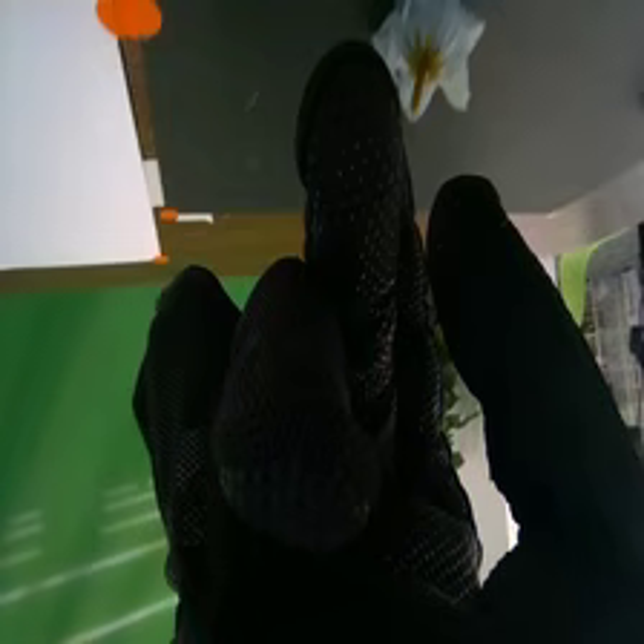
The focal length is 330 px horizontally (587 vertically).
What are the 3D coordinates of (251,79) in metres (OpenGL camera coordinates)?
(-0.033, 0.060, -0.144)

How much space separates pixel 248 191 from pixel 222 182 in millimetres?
19

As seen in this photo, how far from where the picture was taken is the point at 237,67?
0.14 m

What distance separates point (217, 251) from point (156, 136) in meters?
0.13

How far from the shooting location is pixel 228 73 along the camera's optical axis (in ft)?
0.46

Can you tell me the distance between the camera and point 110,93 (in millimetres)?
136

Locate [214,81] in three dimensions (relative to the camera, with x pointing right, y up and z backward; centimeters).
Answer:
(-4.9, 5.8, -14.1)

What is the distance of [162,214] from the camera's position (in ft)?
0.71

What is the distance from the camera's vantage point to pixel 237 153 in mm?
183

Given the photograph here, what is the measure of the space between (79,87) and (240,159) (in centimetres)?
7.7

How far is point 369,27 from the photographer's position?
13.3 centimetres

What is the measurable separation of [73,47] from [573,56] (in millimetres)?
234

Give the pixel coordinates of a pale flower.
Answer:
(429, 50)

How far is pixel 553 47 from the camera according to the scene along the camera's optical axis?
0.17 meters

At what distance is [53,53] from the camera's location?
119 millimetres

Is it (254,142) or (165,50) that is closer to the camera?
(165,50)
